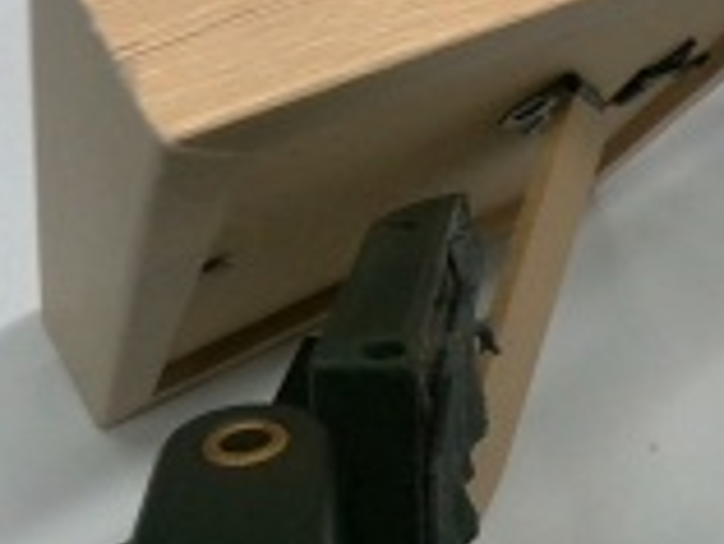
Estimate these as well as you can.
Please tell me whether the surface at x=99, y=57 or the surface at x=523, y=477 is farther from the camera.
surface at x=523, y=477
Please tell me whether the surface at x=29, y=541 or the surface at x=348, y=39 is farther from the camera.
surface at x=29, y=541
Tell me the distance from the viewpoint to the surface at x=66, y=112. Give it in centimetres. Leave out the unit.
10.8
